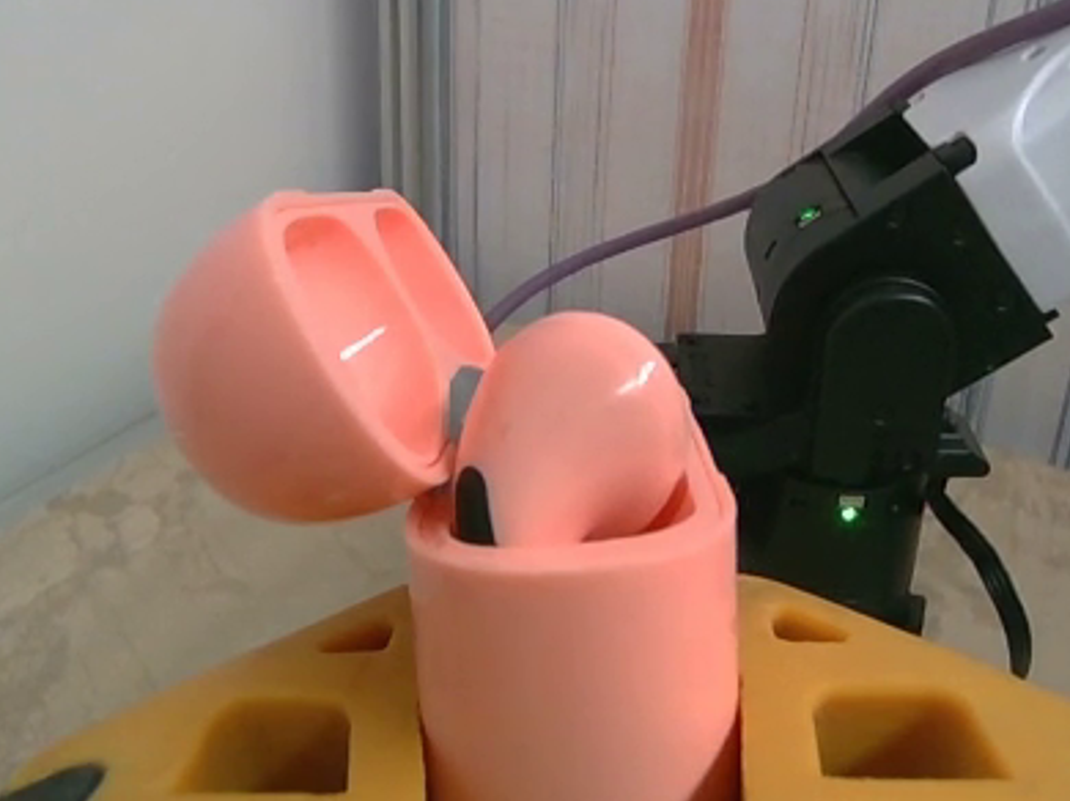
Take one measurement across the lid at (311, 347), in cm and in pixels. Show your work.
Real size ≈ 2.1 cm
Opposite edges: (241, 217), (393, 499)
Size in pixels = √((393 − 241)² + (499 − 217)²) = 320 px
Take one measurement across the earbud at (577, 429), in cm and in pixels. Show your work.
Real size ≈ 1.5 cm
Opposite edges: (462, 429), (690, 429)
Size in pixels = 690 − 462 = 228 px
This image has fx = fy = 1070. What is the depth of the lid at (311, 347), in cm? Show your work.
Depth = focal length × real size / size in pixels = 1070 × 2.1 / 320 = 7.0 cm
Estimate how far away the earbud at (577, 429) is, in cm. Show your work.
Depth = focal length × real size / size in pixels = 1070 × 1.5 / 228 = 7.0 cm
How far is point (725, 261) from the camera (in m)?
0.828
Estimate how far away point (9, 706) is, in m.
0.472
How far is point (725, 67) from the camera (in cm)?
78.1
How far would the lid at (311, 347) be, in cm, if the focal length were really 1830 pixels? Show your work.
Depth = focal length × real size / size in pixels = 1830 × 2.1 / 320 = 12.0 cm
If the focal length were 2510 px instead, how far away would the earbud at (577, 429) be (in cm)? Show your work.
Depth = focal length × real size / size in pixels = 2510 × 1.5 / 228 = 16.5 cm
